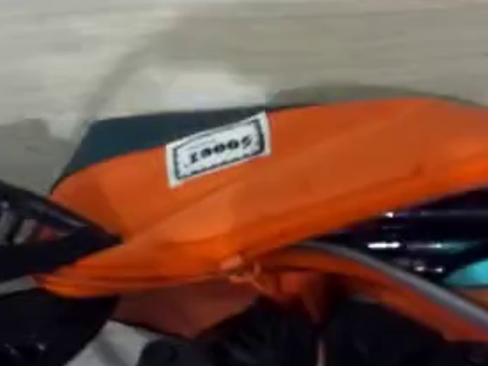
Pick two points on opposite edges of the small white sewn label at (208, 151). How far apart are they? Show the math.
Real size ≈ 3.7 cm
Endpoints: (167, 165), (270, 131)
Size in the image = √((270 - 167)² + (165 - 131)²) = 108 px
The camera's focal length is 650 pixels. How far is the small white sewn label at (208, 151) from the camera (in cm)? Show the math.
Distance = focal length × real size / size in the image = 650 × 3.7 / 108 = 22.3 cm
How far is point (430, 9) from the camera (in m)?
0.25
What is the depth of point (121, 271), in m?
0.19
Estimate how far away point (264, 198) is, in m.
0.18
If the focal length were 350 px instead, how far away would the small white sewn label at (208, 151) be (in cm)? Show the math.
Distance = focal length × real size / size in the image = 350 × 3.7 / 108 = 12.0 cm
